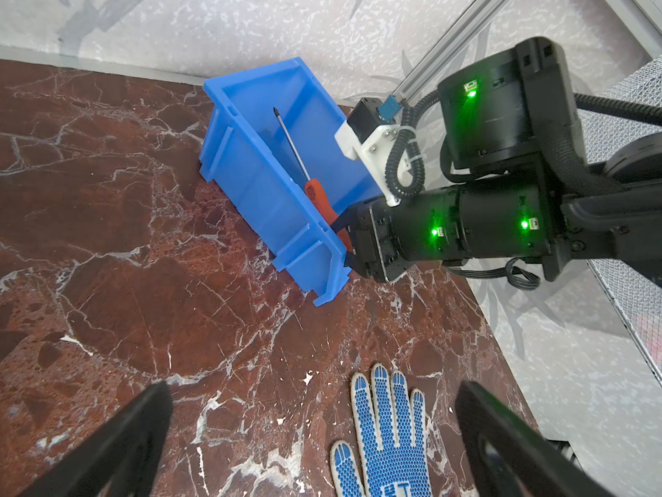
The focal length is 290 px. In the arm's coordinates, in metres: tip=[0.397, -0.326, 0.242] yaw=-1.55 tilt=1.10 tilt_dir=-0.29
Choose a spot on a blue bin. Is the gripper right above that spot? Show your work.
Blue bin: at (249, 160)
Where the gripper would land: (176, 417)
Offset right in the picture ≈ 0.009 m
Offset up in the picture ≈ 0.215 m
Picture right, in the arm's axes = (cos(yaw), sin(yaw)) = (cos(-1.55), sin(-1.55)) = (0.021, -1.000)
Picture up, in the arm's axes = (-sin(yaw), cos(yaw)) = (1.000, 0.021)
Move = offset right × picture right + offset up × picture up = 0.009 × (0.021, -1.000) + 0.215 × (1.000, 0.021) = (0.215, -0.004) m
Goal = tip + move = (0.397, -0.326) + (0.215, -0.004) = (0.612, -0.330) m
Length of the move = √(0.215² + (-0.004)²) = 0.215 m
Lined up (within 0.02 m)? 0.215 ≥ 0.02, so no
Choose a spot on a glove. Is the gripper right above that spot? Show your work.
Glove: at (391, 432)
Where the gripper would land: (176, 417)
Offset right in the picture ≈ 0.249 m
Offset up in the picture ≈ -0.015 m
Picture right, in the arm's axes = (cos(yaw), sin(yaw)) = (cos(-1.55), sin(-1.55)) = (0.021, -1.000)
Picture up, in the arm's axes = (-sin(yaw), cos(yaw)) = (1.000, 0.021)
Move = offset right × picture right + offset up × picture up = 0.249 × (0.021, -1.000) + (-0.015) × (1.000, 0.021) = (-0.010, -0.249) m
Goal = tip + move = (0.397, -0.326) + (-0.010, -0.249) = (0.387, -0.575) m
Length of the move = √((-0.010)² + (-0.249)²) = 0.249 m
Lined up (within 0.02 m)? 0.249 ≥ 0.02, so no
